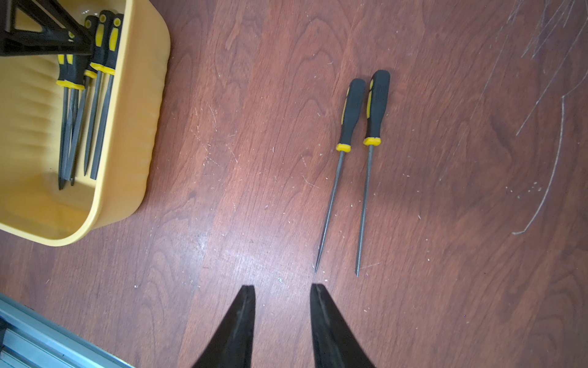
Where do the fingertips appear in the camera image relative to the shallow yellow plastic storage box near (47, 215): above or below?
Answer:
below
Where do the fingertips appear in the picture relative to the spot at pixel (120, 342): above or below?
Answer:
above
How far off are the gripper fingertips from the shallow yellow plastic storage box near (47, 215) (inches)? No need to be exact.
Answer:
11
